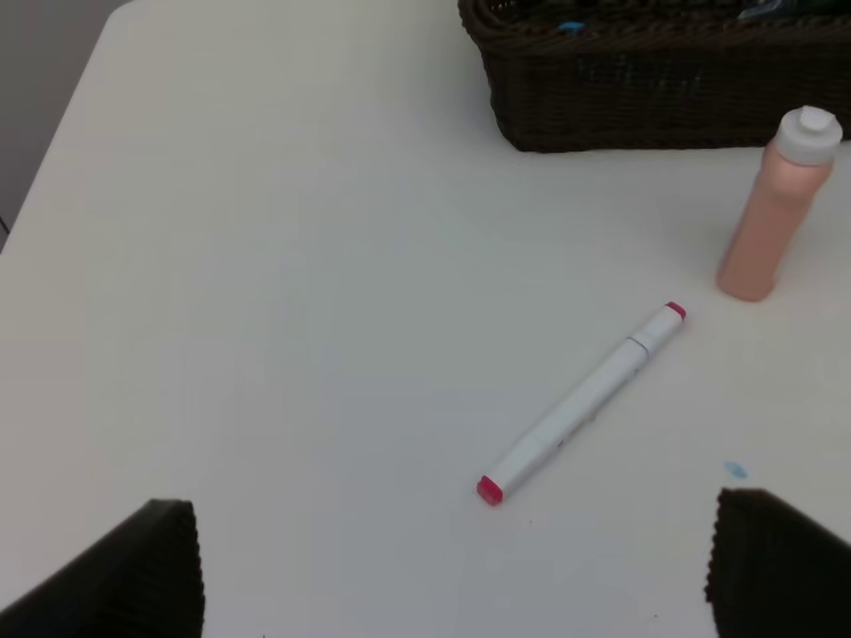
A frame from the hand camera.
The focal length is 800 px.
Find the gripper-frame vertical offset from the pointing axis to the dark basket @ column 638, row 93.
11 mm up.
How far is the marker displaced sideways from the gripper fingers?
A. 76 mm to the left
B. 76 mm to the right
B
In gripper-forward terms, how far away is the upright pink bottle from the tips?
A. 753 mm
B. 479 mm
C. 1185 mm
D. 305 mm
D
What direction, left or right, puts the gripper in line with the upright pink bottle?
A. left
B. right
B
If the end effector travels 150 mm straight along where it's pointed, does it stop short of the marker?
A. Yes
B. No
A
